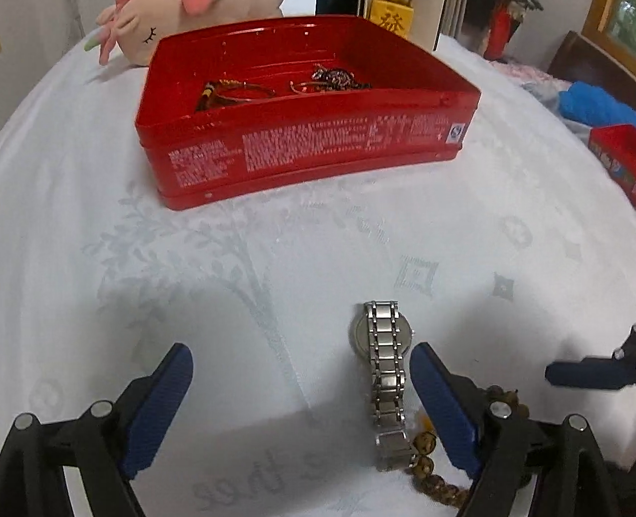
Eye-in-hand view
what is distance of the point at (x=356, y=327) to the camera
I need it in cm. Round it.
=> 15 cm
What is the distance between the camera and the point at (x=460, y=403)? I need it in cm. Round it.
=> 7 cm
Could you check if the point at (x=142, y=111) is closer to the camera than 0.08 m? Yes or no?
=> no
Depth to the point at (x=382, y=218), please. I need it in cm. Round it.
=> 20 cm
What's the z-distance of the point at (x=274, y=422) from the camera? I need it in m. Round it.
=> 0.13 m
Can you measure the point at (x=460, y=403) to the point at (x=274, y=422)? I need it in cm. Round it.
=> 9 cm
